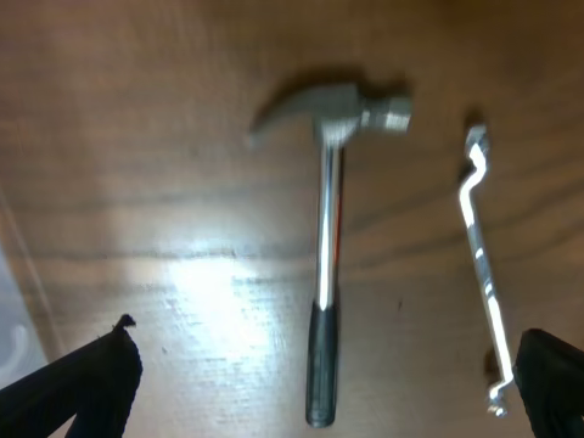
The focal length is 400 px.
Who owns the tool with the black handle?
The photo can't tell me who owns it.
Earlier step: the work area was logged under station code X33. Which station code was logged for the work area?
X33
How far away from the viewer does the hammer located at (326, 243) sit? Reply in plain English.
I'd say 0.191 m.
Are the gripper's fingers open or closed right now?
Open
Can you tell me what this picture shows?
Two black gripper fingers are over a shiny brown wood-grain surface with some metal tools lying on it and part of a pale translucent object at the left edge.
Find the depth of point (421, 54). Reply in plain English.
Around 0.160 m.
